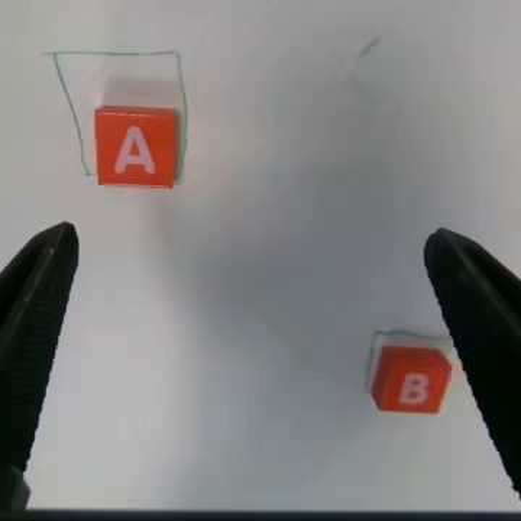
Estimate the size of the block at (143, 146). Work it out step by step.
True size: about 3.1 cm
Endpoints: (96, 146), (177, 146)
Size in pixels = 177 - 96 = 81 px
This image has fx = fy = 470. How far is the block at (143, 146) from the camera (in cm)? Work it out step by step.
Depth = focal length * true size / size in pixels = 470 * 3.1 / 81 = 18.0 cm
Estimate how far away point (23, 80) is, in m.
0.185
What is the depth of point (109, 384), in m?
0.242
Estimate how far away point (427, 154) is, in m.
0.195
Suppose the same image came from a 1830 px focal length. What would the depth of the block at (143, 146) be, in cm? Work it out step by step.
Depth = focal length * true size / size in pixels = 1830 * 3.1 / 81 = 70.0 cm
